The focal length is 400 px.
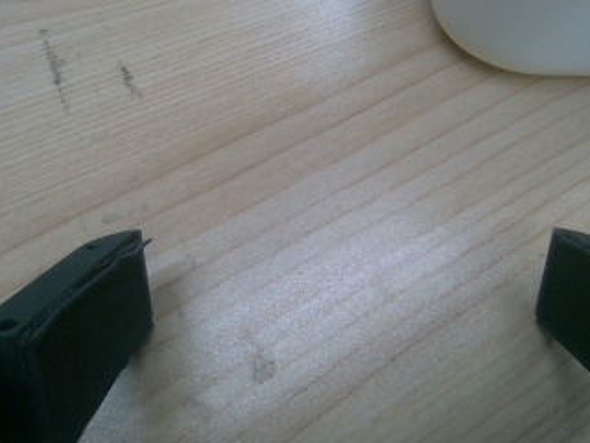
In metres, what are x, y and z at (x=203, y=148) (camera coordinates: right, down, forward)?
(-0.027, -0.022, 0.121)

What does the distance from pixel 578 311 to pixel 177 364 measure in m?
0.086

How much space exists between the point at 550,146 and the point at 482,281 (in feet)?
0.168

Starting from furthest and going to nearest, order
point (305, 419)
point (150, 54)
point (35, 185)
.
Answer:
1. point (150, 54)
2. point (35, 185)
3. point (305, 419)

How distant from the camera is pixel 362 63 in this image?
13.5cm

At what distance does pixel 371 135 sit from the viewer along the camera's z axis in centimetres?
12.2

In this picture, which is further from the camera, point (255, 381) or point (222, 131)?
point (222, 131)

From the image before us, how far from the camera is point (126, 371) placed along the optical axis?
9.5cm

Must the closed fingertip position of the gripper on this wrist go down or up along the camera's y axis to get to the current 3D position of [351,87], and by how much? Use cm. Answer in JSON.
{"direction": "up", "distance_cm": 5.1}

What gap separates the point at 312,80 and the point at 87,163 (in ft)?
0.245

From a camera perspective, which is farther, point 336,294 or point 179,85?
point 179,85

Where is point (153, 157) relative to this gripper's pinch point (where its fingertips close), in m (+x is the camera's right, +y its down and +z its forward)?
(-0.053, -0.026, 0.006)

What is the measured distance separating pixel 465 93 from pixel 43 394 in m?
0.134

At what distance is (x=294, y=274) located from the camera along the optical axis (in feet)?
0.341

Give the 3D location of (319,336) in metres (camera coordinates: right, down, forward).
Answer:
(0.006, 0.028, 0.097)

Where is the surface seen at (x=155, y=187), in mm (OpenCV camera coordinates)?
(-40, -10, 115)

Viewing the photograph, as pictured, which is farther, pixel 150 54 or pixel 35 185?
pixel 150 54

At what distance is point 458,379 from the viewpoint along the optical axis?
0.092 meters

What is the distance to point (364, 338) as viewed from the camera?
97 millimetres

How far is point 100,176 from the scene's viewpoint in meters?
0.117

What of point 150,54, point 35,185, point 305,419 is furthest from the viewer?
point 150,54

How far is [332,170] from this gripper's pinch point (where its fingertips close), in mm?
23

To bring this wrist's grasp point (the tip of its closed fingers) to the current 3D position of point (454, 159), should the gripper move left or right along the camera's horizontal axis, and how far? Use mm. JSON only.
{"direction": "right", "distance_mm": 36}

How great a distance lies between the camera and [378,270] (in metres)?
0.104

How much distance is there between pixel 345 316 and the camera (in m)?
0.099

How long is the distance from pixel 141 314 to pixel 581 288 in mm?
87

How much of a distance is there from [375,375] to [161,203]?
7.2 centimetres
